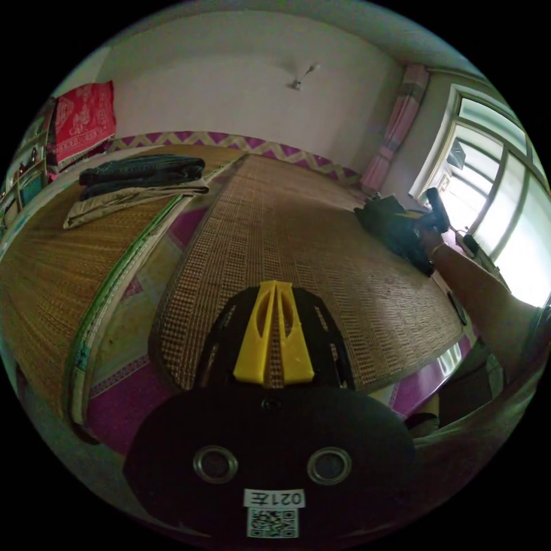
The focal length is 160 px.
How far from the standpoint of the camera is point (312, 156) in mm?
1646

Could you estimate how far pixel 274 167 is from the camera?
1140mm

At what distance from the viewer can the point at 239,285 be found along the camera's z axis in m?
0.271

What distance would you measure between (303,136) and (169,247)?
207.0 cm

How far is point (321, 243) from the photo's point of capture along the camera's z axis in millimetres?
458

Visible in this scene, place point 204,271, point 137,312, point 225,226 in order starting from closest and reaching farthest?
point 137,312 < point 204,271 < point 225,226

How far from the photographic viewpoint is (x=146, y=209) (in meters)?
0.321

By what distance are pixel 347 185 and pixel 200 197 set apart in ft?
6.115

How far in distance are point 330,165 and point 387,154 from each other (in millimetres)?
740

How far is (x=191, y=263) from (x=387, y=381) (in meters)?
0.413

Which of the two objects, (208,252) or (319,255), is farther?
(319,255)

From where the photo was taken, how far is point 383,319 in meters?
0.318

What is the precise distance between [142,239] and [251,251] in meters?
0.238

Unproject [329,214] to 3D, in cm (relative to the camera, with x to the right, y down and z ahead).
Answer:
(22.8, -28.9, 66.9)

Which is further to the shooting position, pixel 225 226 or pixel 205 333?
pixel 225 226

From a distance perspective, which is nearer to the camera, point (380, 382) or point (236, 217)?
point (380, 382)

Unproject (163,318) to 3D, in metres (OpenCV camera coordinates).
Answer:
(-0.158, 0.054, 0.188)

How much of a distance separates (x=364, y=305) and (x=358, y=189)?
2.080m

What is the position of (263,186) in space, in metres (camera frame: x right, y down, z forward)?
(-0.069, -0.434, 0.686)

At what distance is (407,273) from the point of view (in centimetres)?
52.4

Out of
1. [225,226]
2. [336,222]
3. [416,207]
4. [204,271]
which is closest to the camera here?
[204,271]

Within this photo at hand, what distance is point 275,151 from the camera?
160.5 centimetres

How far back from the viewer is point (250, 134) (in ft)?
4.718
